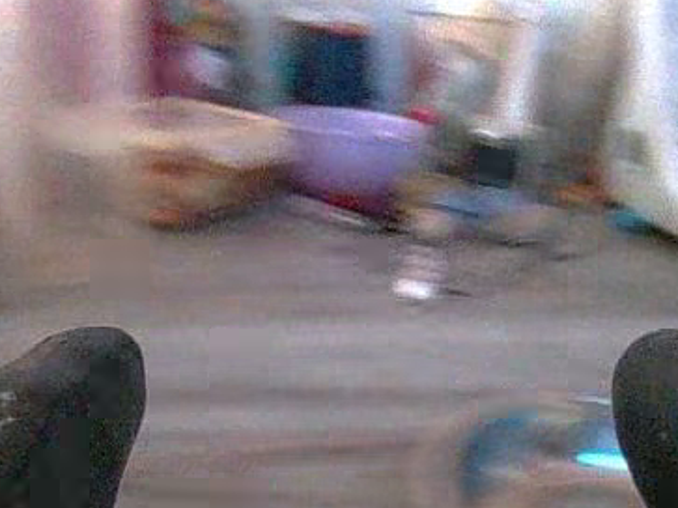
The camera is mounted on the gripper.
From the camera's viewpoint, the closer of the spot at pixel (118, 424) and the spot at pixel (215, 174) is the spot at pixel (118, 424).
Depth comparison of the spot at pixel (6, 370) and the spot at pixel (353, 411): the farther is the spot at pixel (353, 411).
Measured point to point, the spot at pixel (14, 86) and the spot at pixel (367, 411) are 22cm apart.
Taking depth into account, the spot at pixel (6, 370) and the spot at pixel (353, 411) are 23cm apart.
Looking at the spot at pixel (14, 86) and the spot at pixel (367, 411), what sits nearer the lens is the spot at pixel (367, 411).
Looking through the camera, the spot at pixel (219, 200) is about 51cm away.
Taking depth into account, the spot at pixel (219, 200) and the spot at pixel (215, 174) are 2cm apart.
